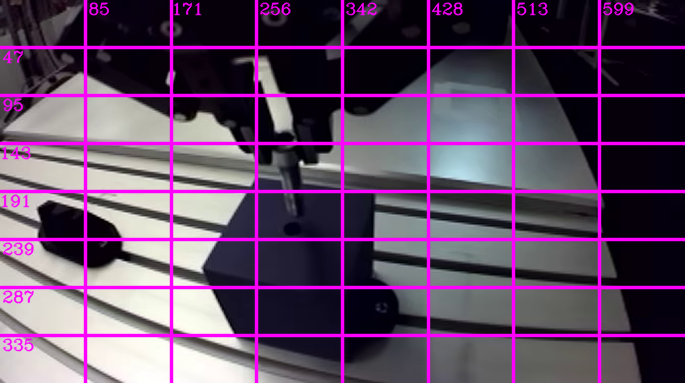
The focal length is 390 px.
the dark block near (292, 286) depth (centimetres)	17.5
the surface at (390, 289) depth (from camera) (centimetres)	24.1
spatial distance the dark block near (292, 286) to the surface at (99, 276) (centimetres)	19.1
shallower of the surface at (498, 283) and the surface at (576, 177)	surface at (498, 283)
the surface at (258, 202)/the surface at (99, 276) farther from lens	surface at (99, 276)
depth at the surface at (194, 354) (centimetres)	21.2
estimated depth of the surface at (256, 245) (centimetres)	19.2
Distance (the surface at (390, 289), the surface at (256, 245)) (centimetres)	9.4
